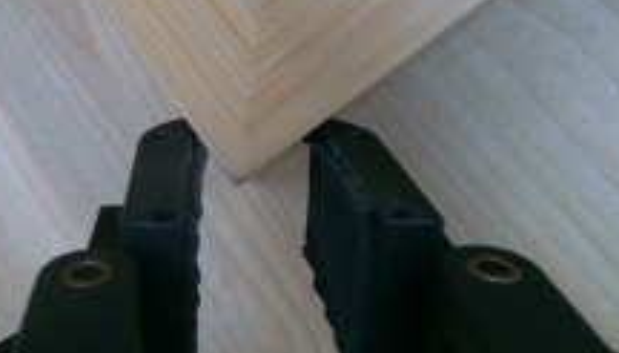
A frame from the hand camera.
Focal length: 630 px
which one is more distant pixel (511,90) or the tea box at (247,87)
pixel (511,90)

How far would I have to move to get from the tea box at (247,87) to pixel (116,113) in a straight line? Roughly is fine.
approximately 10 centimeters

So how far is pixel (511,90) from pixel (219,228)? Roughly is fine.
approximately 9 centimeters

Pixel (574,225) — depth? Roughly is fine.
approximately 18 centimeters

